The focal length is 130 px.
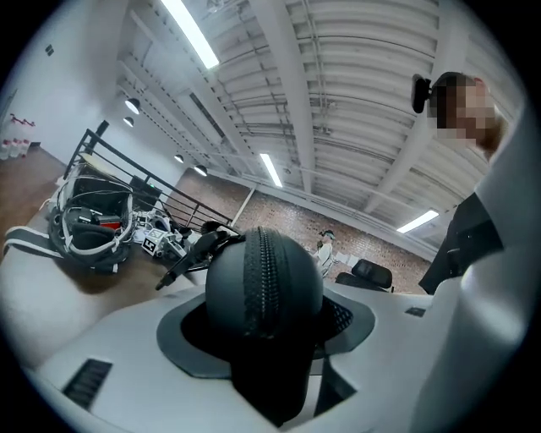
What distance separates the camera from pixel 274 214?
159.50 inches

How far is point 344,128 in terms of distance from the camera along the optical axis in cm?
156.3

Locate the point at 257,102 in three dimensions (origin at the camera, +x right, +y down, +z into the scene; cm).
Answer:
(-15.9, -196.1, 188.0)

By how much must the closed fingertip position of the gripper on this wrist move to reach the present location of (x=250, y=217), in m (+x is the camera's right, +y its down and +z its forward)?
(-0.539, 0.161, 4.165)

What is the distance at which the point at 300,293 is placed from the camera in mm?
65

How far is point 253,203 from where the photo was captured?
14.589ft

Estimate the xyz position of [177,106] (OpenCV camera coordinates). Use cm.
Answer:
(-257.5, -307.7, 260.9)

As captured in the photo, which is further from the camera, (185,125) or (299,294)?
(185,125)

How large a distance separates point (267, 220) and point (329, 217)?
1879mm

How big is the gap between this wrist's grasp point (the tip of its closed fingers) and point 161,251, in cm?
53.3

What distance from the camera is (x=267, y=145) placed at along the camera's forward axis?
294.1 centimetres

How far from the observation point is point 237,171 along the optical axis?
4832mm

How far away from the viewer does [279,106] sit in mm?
1777

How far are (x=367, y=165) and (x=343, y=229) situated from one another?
1.89 meters

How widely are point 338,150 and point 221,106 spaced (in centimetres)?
259.2

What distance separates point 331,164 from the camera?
2.44 meters

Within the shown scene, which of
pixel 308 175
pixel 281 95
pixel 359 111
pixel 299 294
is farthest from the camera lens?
pixel 308 175

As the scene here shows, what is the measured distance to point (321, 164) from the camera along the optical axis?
261.6 cm

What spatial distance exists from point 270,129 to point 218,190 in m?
3.50

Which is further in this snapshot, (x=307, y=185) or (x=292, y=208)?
(x=292, y=208)

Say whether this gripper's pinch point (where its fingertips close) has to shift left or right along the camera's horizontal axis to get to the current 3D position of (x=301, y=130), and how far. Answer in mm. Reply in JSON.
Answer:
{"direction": "right", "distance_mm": 527}

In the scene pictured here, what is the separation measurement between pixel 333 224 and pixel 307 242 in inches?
35.50

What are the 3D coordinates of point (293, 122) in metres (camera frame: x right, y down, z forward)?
(0.403, -1.310, 1.623)

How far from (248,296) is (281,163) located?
3.64m

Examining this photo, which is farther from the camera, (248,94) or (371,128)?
(248,94)

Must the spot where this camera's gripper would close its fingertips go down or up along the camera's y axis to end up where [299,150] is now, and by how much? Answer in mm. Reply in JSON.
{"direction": "up", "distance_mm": 1154}

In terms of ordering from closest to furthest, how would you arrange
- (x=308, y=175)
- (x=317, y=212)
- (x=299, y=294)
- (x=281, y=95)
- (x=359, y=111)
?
(x=299, y=294), (x=359, y=111), (x=281, y=95), (x=308, y=175), (x=317, y=212)
